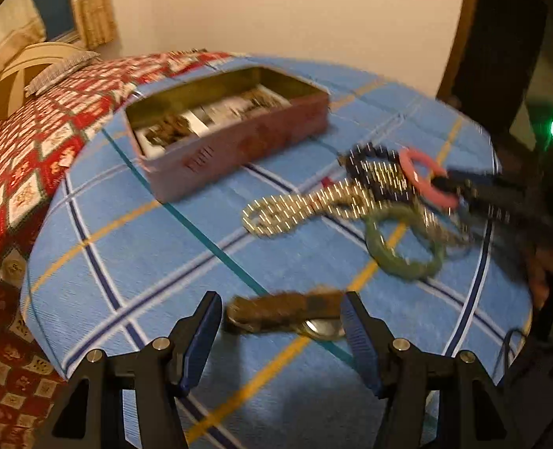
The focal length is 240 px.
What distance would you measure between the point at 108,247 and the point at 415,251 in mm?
232

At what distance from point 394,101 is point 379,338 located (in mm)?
371

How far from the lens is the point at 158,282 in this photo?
13.8 centimetres

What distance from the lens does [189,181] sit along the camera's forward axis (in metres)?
0.187

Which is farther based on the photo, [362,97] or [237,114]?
[362,97]

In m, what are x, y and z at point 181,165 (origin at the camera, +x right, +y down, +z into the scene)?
(-0.073, -0.046, 0.173)

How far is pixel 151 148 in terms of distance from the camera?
0.230 m

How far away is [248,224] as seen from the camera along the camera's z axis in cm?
17.1

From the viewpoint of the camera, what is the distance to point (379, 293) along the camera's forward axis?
138mm

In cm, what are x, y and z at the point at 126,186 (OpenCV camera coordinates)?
(-14.2, -3.7, 19.6)

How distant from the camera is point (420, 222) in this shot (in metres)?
0.166

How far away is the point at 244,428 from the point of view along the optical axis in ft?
0.283

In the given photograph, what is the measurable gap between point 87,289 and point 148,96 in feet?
0.746

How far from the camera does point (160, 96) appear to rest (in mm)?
243

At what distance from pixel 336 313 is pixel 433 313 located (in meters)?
0.070

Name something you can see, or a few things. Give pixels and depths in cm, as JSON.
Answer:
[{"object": "brown watch", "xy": [283, 312], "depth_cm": 11.8}]

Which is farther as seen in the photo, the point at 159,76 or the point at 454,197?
the point at 159,76

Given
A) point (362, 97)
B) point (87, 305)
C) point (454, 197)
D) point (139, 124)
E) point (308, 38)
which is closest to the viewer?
point (87, 305)
